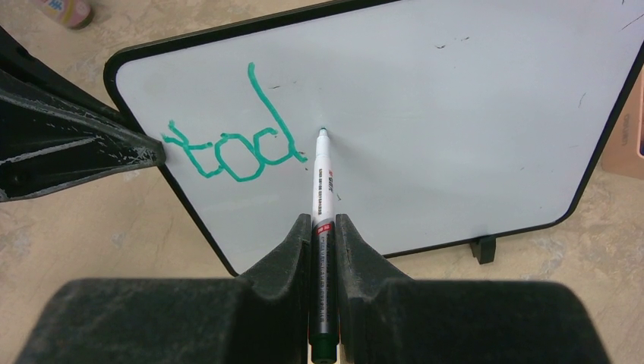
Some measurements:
Between point column 149, row 277 and point column 506, row 42, the one lying at greater depth is point column 149, row 277.
The camera is separated from point column 285, row 67 by 17.5 cm.
The direct distance between point column 316, row 17 and point column 97, row 240 works out to 32.9 cm.
